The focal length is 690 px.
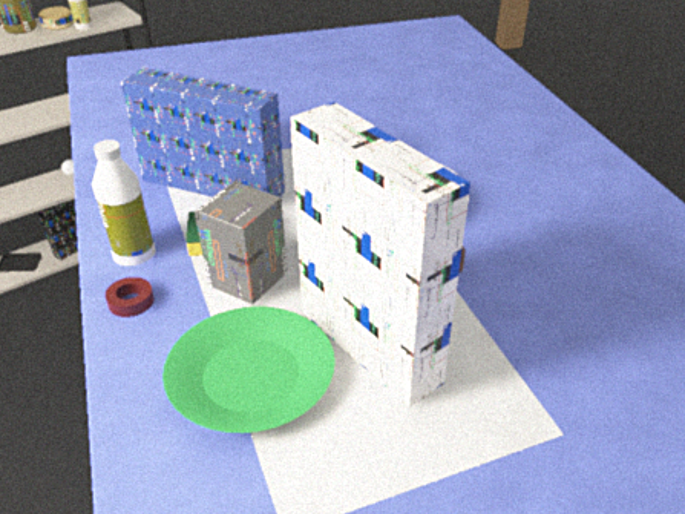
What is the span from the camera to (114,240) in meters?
0.95

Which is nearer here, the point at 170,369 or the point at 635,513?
the point at 635,513

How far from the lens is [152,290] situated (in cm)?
91.8

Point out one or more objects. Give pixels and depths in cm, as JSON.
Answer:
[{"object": "box", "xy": [204, 132], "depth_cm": 103.5}, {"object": "plate", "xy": [249, 369], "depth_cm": 82.0}, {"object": "bottle", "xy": [121, 206], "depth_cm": 91.9}]

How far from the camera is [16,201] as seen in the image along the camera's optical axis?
2.15 metres

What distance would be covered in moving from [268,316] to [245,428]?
17.5 cm

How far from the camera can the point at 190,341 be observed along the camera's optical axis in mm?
839

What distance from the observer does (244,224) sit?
841 millimetres

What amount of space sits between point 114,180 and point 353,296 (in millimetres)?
356

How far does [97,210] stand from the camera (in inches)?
42.64

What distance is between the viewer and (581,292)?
928 mm

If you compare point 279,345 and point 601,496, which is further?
point 279,345

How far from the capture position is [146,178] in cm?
114.0

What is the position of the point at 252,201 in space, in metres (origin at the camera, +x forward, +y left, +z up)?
(0.879, 0.113, 0.069)

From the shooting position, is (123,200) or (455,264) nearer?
(455,264)

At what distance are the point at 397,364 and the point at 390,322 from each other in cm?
5.4

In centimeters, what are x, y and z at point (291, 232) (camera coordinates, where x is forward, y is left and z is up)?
(103.6, 7.5, 3.6)

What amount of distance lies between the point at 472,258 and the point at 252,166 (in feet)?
1.15
